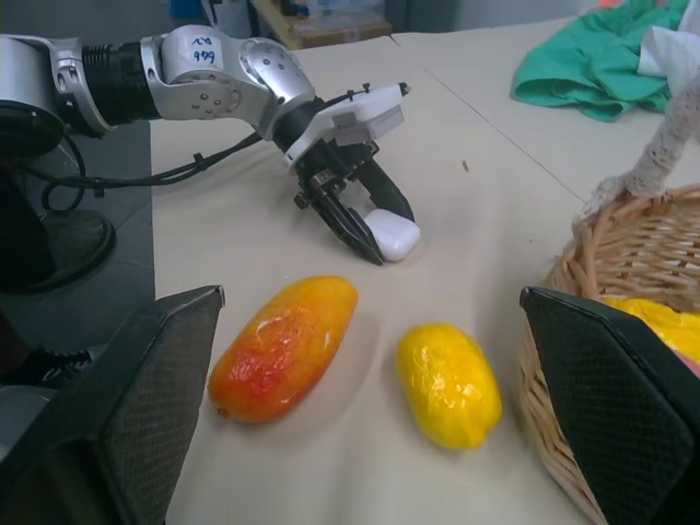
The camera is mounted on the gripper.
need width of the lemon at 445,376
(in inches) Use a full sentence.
A gripper closing on the lemon at 445,376 needs an opening of about 1.9 in.
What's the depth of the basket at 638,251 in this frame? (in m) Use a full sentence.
The distance between the lens and the basket at 638,251 is 0.261 m.
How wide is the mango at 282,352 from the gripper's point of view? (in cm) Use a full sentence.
The physical width of the mango at 282,352 comes out to 5.0 cm.
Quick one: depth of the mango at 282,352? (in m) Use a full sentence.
From where the picture was taken, the mango at 282,352 is about 0.229 m away.
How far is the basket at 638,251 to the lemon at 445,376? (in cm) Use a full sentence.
The estimated distance from the lemon at 445,376 to the basket at 638,251 is 15.0 cm.
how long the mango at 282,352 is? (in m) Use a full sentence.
The real-world length of the mango at 282,352 comes to approximately 0.107 m.
